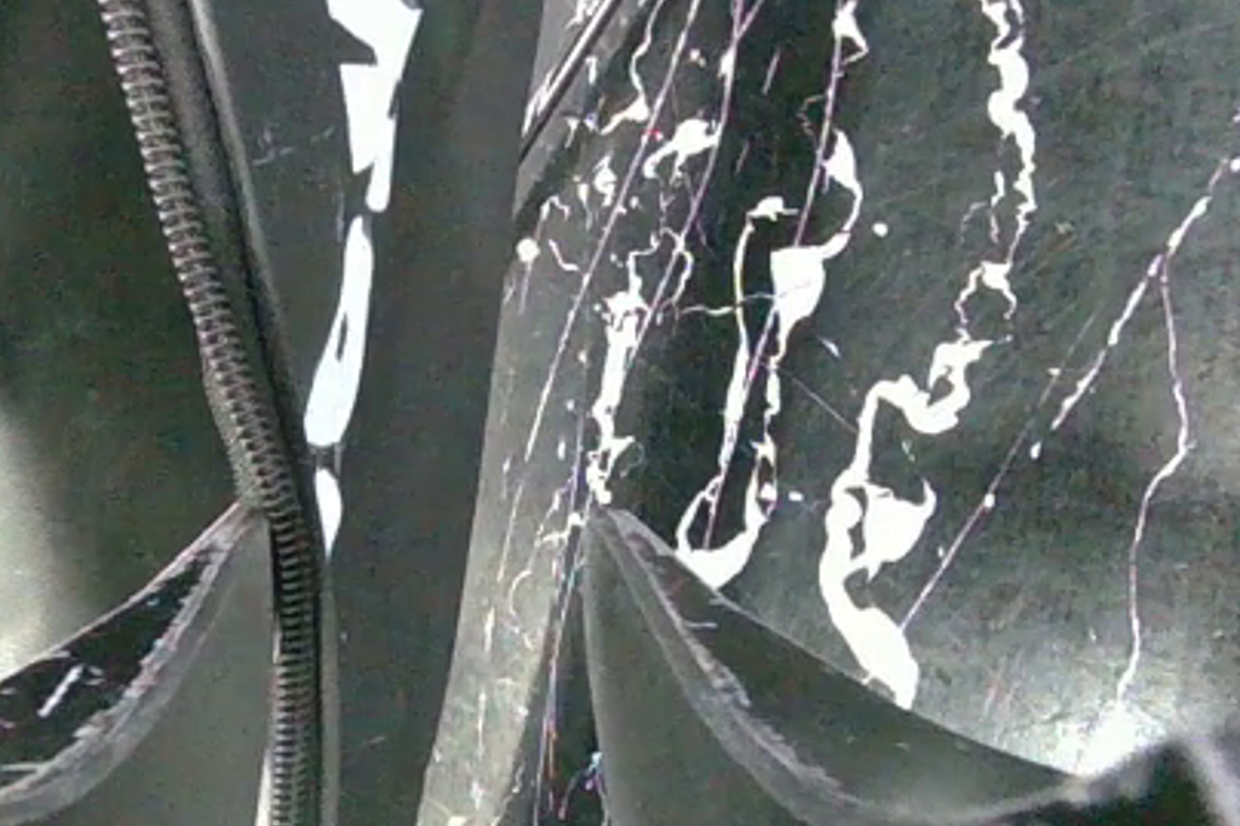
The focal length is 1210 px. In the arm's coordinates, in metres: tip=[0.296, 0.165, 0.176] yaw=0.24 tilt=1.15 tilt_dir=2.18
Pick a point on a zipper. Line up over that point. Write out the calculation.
Zipper: pixel (237, 391)
Where the gripper would land: (890, 546)
Error right in the picture ~ -0.003 m
Error up in the picture ~ 0.015 m
Picture right, in the arm's axes = (cos(yaw), sin(yaw)) = (cos(0.24), sin(0.24)) = (0.971, 0.238)
Picture up, in the arm's axes = (-sin(yaw), cos(yaw)) = (-0.238, 0.971)
Move = error right * picture right + error up * picture up = -0.003 * (0.971, 0.238) + 0.015 * (-0.238, 0.971) = (-0.006, 0.014) m
Goal = tip + move = (0.296, 0.165) + (-0.006, 0.014) = (0.290, 0.179) m
Distance to move = sqrt((-0.006)**2 + 0.014**2) = 0.015 m
Lined up before moving (within 0.02 m)? 0.015 < 0.02, so yes
